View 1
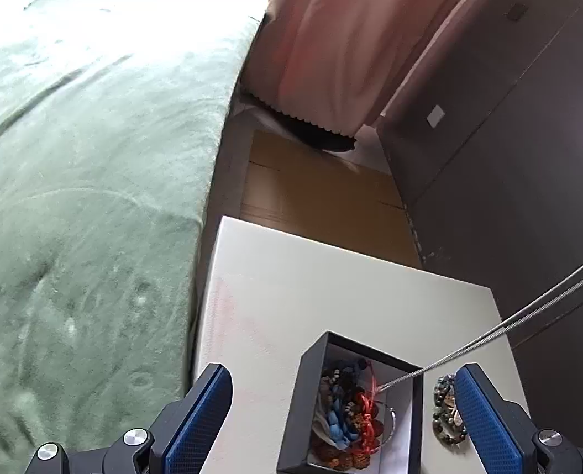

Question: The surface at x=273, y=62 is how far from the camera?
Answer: 128.9 centimeters.

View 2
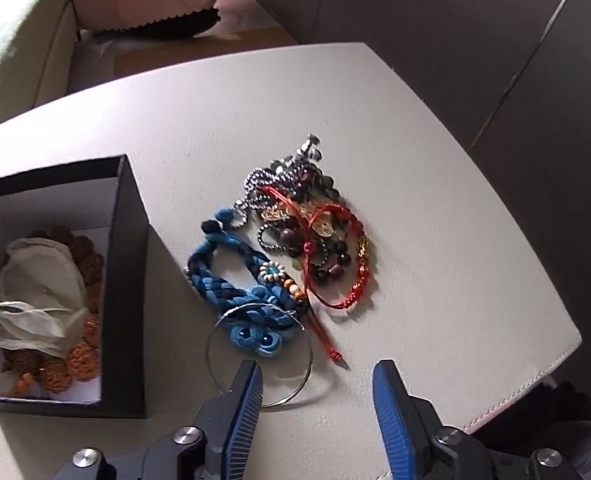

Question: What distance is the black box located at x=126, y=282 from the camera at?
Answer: 14.5 centimeters.

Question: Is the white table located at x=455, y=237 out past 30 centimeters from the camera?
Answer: No.

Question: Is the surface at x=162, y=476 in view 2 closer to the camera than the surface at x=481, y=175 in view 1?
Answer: Yes.

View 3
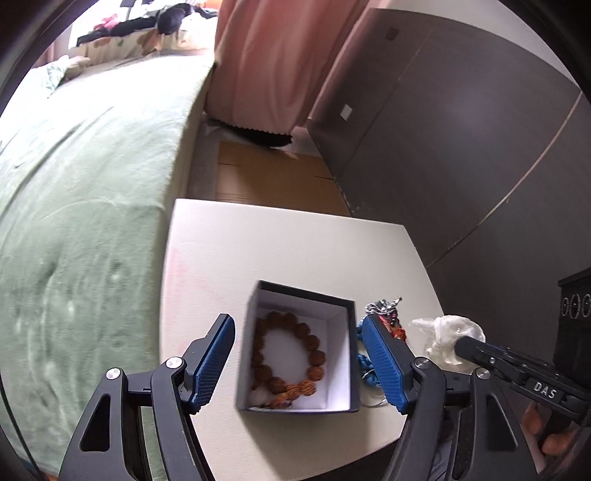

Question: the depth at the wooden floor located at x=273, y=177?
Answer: 111.3 centimeters.

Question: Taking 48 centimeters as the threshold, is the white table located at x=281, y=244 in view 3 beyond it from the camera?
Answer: No.

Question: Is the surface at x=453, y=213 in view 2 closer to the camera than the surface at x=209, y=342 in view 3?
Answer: No.

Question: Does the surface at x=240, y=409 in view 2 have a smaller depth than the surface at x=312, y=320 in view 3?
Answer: Yes.

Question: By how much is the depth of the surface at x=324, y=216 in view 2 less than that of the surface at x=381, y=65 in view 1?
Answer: 106.6 centimeters.

